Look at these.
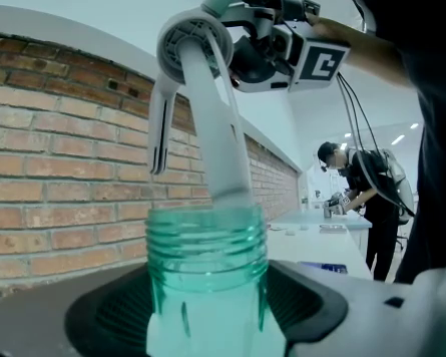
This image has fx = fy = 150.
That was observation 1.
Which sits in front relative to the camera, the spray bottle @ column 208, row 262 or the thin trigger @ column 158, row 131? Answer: spray bottle
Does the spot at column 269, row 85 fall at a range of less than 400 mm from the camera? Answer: Yep.
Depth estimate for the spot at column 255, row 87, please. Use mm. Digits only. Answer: 167
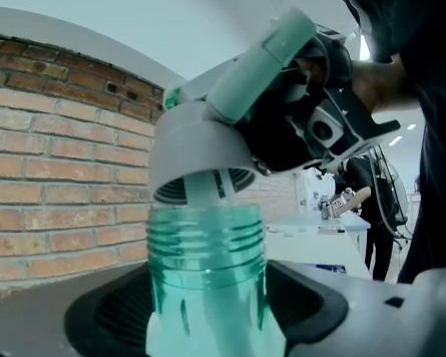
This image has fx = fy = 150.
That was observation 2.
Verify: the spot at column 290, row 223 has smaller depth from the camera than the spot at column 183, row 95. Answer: Nope.
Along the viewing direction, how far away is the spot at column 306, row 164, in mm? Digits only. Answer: 141
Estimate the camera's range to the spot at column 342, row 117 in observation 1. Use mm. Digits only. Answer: 2514
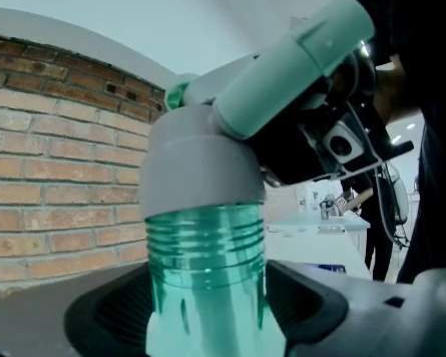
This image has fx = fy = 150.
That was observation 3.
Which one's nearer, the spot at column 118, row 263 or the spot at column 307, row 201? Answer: spot at column 118, row 263
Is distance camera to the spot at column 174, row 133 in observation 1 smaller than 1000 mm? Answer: Yep.
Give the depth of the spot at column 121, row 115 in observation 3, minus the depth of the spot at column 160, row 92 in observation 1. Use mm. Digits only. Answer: 263
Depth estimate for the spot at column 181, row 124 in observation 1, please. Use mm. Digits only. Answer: 623
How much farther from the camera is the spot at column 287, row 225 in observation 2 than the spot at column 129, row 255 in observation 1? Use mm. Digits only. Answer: 807
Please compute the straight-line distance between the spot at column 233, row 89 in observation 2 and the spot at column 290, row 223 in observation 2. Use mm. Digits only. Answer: 1329
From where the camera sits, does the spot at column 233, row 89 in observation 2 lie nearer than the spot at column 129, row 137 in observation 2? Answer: Yep.
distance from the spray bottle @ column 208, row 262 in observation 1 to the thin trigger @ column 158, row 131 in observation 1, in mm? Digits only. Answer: 157
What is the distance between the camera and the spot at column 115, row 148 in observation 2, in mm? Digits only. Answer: 394
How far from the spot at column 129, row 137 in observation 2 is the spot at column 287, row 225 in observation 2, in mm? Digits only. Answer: 1233
